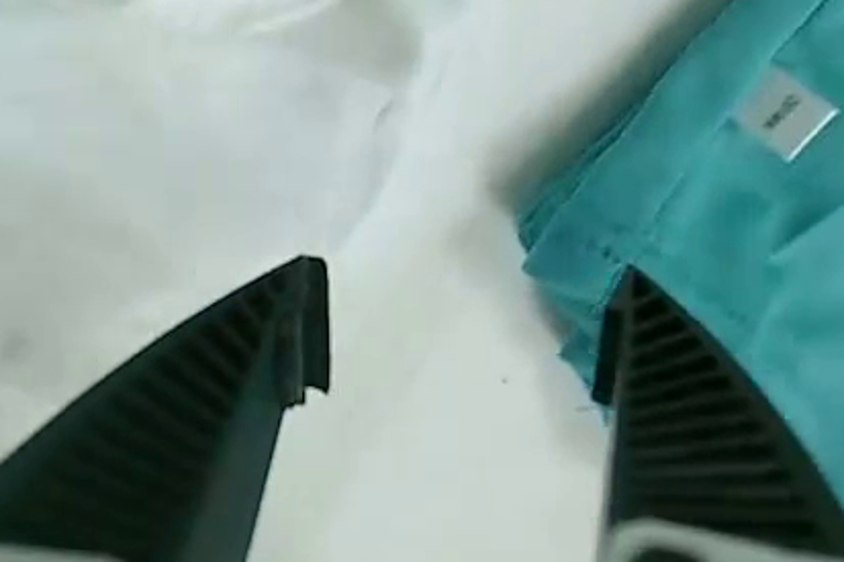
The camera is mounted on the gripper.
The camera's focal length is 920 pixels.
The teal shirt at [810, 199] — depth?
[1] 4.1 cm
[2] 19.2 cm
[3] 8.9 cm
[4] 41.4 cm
2
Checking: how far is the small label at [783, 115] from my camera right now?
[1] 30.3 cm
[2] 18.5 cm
2
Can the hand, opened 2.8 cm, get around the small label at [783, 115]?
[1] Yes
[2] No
1
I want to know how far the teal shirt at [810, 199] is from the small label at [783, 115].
2.0 cm
